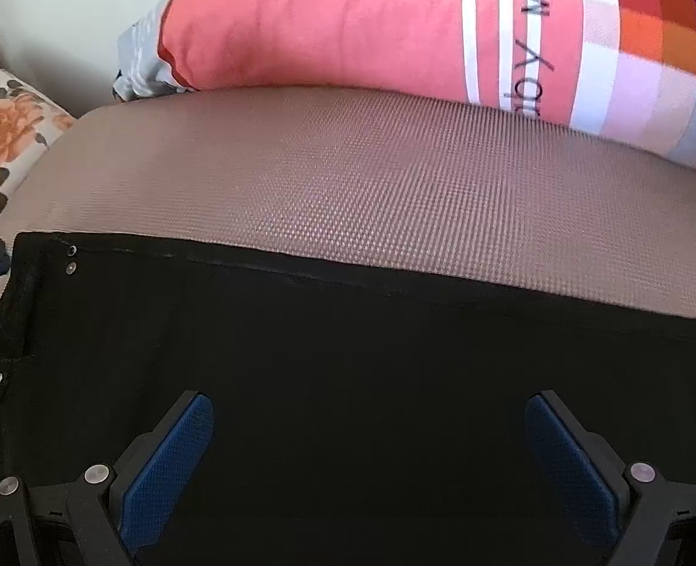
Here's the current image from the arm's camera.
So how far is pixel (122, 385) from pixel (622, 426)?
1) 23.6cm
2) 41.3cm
1
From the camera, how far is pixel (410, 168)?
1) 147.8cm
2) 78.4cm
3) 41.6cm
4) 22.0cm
4
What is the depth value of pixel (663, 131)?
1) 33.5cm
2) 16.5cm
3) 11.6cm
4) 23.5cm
2
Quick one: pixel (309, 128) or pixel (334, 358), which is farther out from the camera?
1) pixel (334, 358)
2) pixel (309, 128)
2
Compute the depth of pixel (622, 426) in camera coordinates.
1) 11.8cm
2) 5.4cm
1
